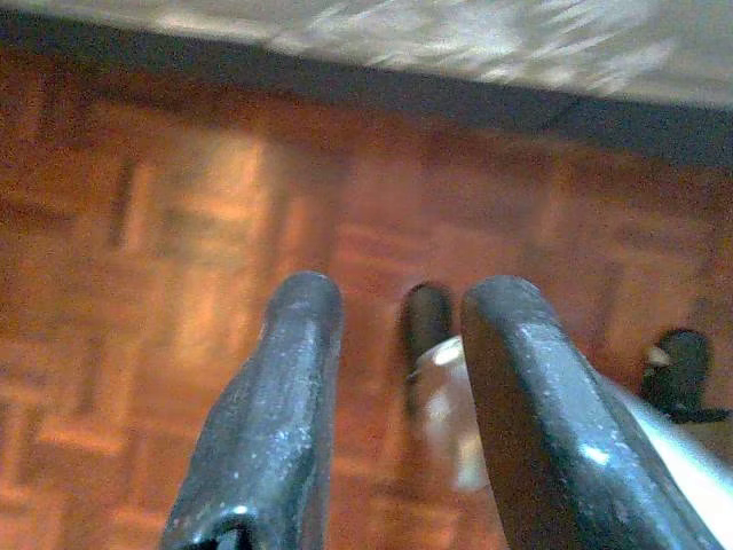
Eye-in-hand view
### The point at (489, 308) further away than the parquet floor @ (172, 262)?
No.

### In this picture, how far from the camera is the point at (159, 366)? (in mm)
679 millimeters.

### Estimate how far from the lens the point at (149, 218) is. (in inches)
26.8 inches.

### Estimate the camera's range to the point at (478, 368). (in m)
0.094 meters.

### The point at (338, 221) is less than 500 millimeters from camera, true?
No.

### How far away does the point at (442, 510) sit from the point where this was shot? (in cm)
67.4 centimeters.

